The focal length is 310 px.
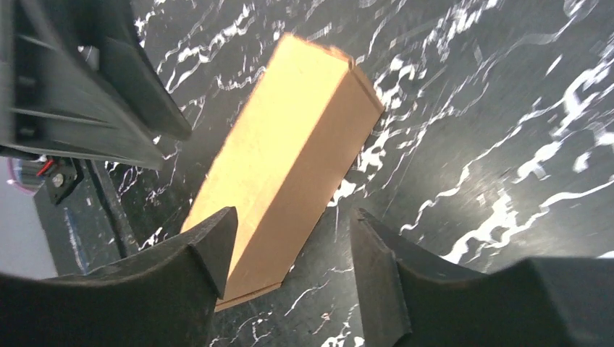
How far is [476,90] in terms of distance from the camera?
0.234 metres

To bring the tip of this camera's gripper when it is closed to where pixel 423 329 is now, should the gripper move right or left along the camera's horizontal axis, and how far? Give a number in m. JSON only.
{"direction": "right", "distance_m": 0.030}

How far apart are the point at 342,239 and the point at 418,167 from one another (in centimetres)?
8.5

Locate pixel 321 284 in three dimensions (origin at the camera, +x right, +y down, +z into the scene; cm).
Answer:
(1.2, 9.2, 26.7)

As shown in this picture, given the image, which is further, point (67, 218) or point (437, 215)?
point (67, 218)

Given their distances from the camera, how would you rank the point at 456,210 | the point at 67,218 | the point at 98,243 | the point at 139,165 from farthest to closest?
the point at 67,218
the point at 98,243
the point at 456,210
the point at 139,165

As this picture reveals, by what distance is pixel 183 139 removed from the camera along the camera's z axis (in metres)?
0.262

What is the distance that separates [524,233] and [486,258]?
0.030 m

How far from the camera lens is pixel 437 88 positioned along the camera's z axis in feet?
0.808

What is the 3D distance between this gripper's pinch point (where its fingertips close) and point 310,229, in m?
0.125

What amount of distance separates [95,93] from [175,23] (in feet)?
0.868

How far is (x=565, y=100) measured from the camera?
0.209 m

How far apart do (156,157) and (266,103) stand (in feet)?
0.260

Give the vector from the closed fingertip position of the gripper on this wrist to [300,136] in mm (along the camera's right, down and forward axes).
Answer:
(4, -42, 38)

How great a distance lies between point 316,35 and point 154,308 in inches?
11.39

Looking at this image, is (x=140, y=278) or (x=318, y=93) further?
(x=318, y=93)

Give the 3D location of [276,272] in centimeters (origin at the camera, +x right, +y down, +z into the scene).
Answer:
(-2.6, 7.9, 25.9)

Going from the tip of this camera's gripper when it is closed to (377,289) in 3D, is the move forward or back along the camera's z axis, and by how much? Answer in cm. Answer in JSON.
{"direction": "back", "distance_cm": 5.9}

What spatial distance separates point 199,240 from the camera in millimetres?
99

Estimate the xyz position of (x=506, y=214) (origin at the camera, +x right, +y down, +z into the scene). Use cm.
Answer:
(13.8, 2.6, 21.6)

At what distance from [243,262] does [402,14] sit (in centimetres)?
23.9

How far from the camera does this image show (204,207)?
209mm

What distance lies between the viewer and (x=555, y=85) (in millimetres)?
213

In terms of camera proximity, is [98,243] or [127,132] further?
[98,243]

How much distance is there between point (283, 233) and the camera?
0.231 m

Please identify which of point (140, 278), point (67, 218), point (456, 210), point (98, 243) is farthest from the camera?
point (67, 218)

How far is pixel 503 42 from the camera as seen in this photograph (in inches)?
9.06
